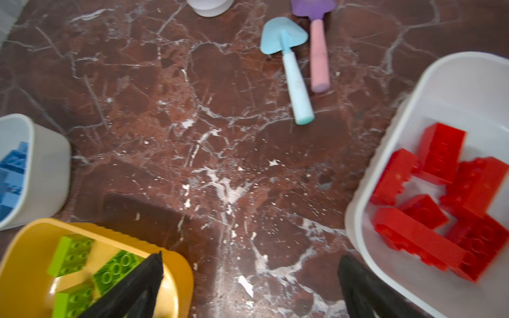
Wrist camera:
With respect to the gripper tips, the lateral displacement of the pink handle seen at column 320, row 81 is 108 mm right.
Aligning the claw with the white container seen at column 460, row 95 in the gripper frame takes 268 mm right and 54 mm up.
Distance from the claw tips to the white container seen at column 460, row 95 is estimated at 321 mm.
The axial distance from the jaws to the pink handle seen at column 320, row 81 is 213 mm.
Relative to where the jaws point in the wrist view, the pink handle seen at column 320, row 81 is 67 mm up.
